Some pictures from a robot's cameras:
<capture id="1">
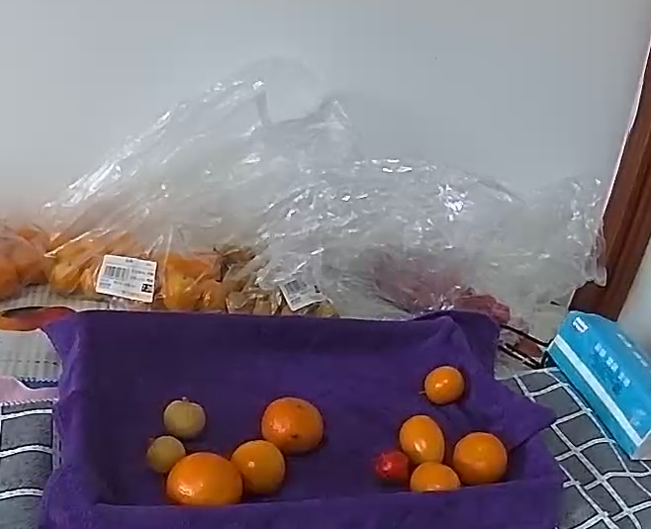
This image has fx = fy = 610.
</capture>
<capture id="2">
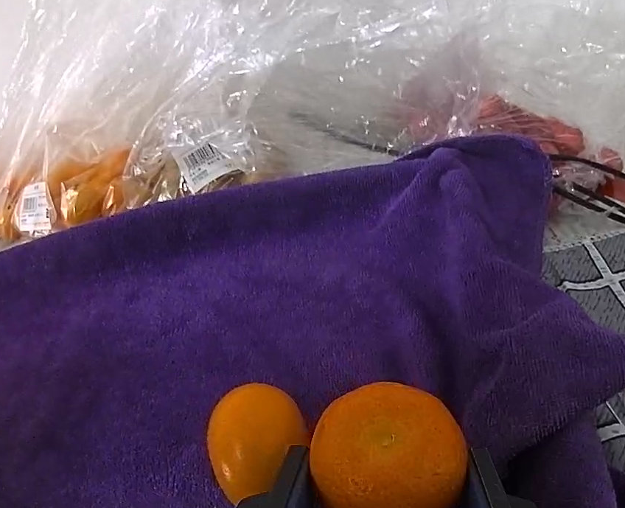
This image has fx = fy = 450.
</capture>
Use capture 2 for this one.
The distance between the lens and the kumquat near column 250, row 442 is 120 mm.
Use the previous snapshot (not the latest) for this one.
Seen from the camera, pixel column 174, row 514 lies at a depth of 290 mm.
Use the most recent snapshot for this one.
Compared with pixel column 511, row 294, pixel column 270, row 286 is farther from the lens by 74 mm.
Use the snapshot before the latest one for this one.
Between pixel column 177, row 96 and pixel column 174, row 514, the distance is 422 mm.
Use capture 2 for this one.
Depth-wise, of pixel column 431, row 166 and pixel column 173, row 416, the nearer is pixel column 173, row 416.
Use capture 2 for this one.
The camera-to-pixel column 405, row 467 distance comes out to 88 mm.
